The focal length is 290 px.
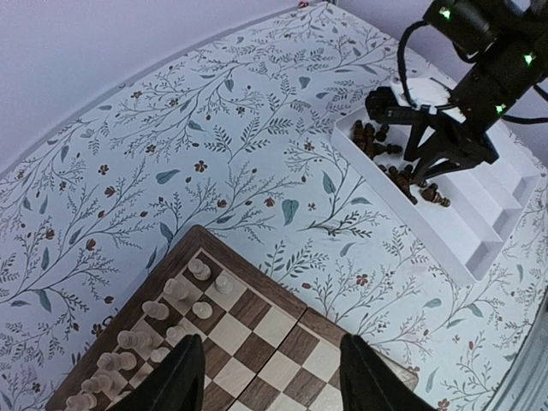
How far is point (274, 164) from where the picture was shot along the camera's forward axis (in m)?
0.36

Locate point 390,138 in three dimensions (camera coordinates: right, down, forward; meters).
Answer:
(0.167, -0.089, 0.382)

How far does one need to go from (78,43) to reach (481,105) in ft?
1.76

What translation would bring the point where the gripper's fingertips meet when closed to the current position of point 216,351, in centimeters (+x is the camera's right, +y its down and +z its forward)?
(-5.1, 8.7, 14.9)

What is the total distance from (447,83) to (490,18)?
1.112 feet

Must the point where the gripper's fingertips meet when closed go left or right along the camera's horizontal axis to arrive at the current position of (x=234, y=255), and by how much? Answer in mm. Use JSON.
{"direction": "left", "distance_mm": 37}

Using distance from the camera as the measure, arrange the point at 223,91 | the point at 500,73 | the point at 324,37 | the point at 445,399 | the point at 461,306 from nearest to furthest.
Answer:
the point at 500,73, the point at 445,399, the point at 461,306, the point at 223,91, the point at 324,37

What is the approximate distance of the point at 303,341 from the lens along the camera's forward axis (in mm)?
249

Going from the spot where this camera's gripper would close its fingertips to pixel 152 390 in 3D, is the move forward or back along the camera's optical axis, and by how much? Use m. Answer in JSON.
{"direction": "back", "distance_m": 0.035}

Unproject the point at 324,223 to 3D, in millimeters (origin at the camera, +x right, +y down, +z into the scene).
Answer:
(60, 25, 331)

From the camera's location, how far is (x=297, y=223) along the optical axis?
0.33 meters

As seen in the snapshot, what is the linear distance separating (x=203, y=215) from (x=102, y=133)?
8.72 inches

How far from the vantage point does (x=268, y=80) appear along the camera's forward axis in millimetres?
435

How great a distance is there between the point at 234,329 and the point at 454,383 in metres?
0.26

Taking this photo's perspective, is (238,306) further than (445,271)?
No

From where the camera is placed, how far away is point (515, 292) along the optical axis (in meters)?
0.29

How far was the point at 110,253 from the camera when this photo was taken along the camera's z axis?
306 millimetres

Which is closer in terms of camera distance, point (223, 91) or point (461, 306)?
point (461, 306)

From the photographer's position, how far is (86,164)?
1.180 ft

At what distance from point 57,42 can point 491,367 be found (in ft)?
2.44

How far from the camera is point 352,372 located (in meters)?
0.08

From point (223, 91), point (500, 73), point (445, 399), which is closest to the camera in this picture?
point (500, 73)

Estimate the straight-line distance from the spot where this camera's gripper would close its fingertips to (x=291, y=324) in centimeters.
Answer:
17.6

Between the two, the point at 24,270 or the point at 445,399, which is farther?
the point at 24,270

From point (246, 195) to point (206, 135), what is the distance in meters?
0.11

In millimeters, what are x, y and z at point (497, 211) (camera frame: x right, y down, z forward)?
(331, 15, 341)

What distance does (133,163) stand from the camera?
36.1cm
